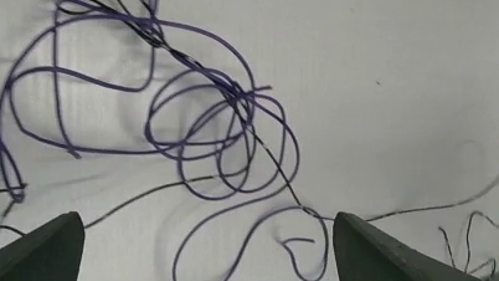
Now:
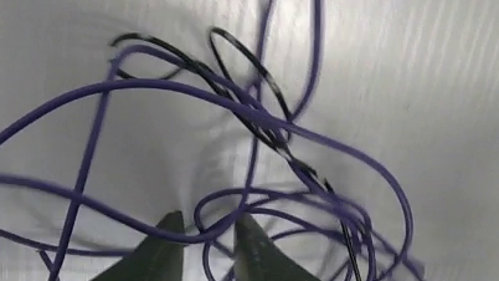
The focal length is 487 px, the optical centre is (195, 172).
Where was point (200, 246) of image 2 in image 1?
[141, 123]
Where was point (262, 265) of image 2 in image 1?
on the gripper
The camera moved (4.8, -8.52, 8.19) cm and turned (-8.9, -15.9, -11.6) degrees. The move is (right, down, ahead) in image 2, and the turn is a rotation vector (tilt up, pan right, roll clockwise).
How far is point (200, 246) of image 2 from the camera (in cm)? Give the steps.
Same point in image 1: (141, 123)
Lens distortion: small
With the camera's turn undone = (141, 123) rotated by (8.9, 15.9, 11.6) degrees = (296, 47)
Disparity in y = 47 − 246 = -199 px
Pixels from centre = 47 − 172 = -125 px
Depth = (focal length × move down − pixels from centre × move ahead) / disparity = (487 × (-8.52) − (-125) × 8.19) / (-199) = (-4149.24 − (-1023.75)) / (-199) = -3125.49 / (-199) = 15.7 cm
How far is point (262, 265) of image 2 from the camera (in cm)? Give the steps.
Same point in image 1: it moves with the camera, so can't triangulate
Depth by eye ≈ 10.0 cm
